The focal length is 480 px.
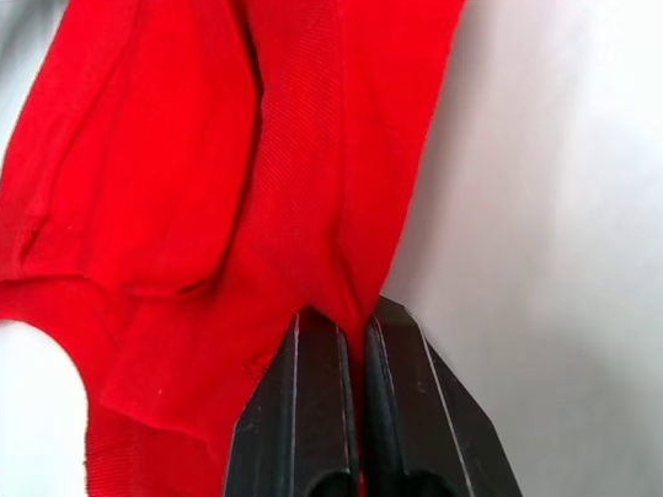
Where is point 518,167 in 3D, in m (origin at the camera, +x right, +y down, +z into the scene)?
(0.035, -0.015, 0.090)

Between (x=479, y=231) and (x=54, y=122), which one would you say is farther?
(x=54, y=122)

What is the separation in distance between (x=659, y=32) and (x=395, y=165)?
49mm

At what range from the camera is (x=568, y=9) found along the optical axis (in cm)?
9.2

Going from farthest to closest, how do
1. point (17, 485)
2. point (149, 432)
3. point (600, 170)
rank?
point (17, 485) > point (149, 432) > point (600, 170)

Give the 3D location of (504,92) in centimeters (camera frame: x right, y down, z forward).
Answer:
(3.3, -3.0, 9.4)

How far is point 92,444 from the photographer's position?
0.13 metres

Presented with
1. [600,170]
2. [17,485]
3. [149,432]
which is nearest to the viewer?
[600,170]

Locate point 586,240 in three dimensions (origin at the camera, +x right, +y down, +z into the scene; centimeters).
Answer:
(4.3, -0.1, 8.2)

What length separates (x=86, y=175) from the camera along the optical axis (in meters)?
0.18

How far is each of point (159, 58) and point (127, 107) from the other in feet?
0.07

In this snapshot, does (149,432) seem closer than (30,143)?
Yes

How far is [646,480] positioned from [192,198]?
4.58 inches

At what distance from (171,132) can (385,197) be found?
89 mm

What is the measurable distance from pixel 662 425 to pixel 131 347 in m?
0.12

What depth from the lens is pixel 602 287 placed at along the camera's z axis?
7.9 cm

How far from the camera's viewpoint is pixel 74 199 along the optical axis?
7.27 inches

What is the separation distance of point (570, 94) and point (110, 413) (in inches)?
5.39

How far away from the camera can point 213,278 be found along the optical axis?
0.12 meters

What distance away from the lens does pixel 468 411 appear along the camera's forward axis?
0.06 metres

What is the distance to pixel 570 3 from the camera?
0.09m

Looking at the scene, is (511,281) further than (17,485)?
No

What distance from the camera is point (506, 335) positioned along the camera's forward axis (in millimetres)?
85
